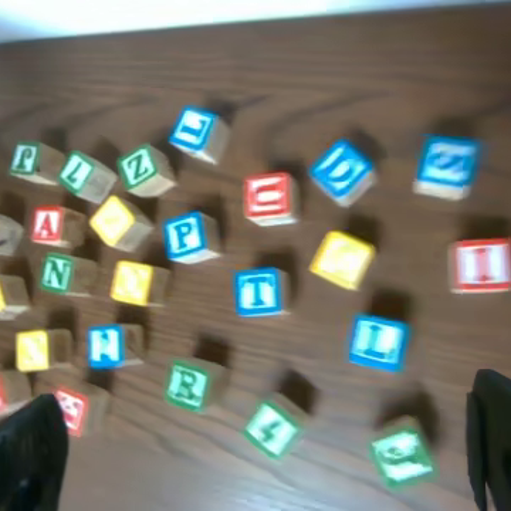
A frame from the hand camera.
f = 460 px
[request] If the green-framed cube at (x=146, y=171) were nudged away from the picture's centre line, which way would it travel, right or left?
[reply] left
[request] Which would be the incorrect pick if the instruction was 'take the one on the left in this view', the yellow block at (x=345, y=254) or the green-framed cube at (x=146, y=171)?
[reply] the yellow block
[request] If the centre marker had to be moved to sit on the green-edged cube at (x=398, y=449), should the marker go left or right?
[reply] right
